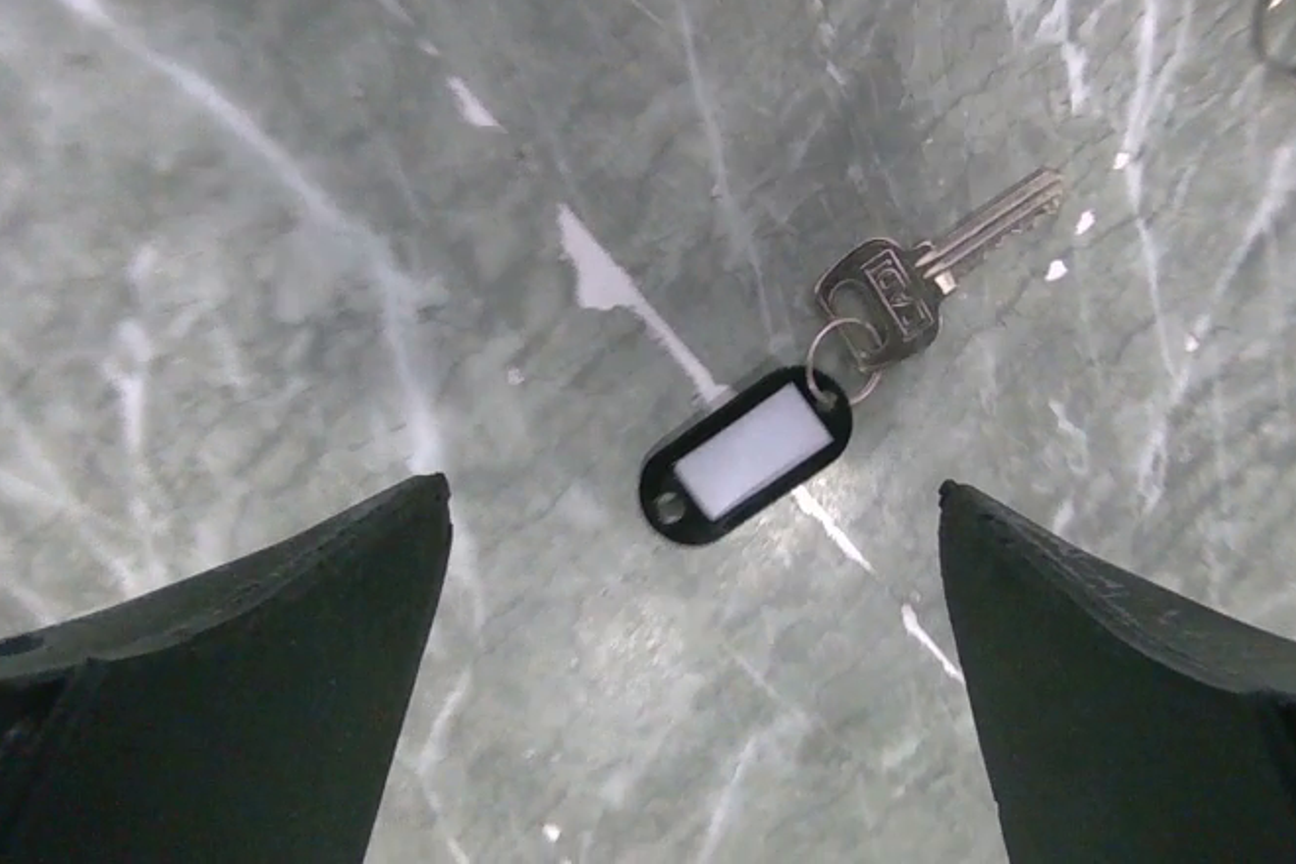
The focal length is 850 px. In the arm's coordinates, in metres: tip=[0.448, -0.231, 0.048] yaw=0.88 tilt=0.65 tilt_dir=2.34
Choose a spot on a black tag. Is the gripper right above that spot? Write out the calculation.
Black tag: at (755, 450)
Where the gripper would land: (685, 449)
Gap right in the image: about 0.014 m
Gap up in the image: about 0.000 m
Image right, in the arm's axes = (cos(yaw), sin(yaw)) = (cos(0.88), sin(0.88)) = (0.637, 0.771)
Image up, in the arm's axes = (-sin(yaw), cos(yaw)) = (-0.771, 0.637)
Move = gap right * image right + gap up * image up = 0.014 * (0.637, 0.771) + 0.000 * (-0.771, 0.637) = (0.009, 0.011) m
Goal = tip + move = (0.448, -0.231) + (0.009, 0.011) = (0.457, -0.220) m
Length of the move = sqrt(0.009^2 + 0.011^2) = 0.014 m
Lined up (within 0.02 m)? 0.014 < 0.02, so yes
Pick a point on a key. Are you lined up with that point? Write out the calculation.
Key: at (892, 275)
Where the gripper would land: (685, 449)
Gap right in the image: about 0.040 m
Gap up in the image: about 0.036 m
Image right, in the arm's axes = (cos(yaw), sin(yaw)) = (cos(0.88), sin(0.88)) = (0.637, 0.771)
Image up, in the arm's axes = (-sin(yaw), cos(yaw)) = (-0.771, 0.637)
Move = gap right * image right + gap up * image up = 0.040 * (0.637, 0.771) + 0.036 * (-0.771, 0.637) = (-0.002, 0.054) m
Goal = tip + move = (0.448, -0.231) + (-0.002, 0.054) = (0.446, -0.177) m
Length of the move = sqrt((-0.002)^2 + 0.054^2) = 0.054 m
Lined up (within 0.02 m)? 0.054 >= 0.02, so no
